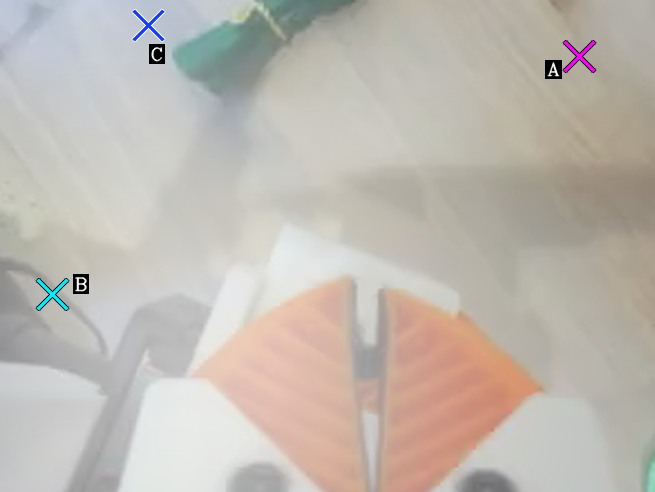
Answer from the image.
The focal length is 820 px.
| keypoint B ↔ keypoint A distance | 11 inches |
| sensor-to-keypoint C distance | 16 inches |
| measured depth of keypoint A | 15 inches |
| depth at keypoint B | 16 inches |
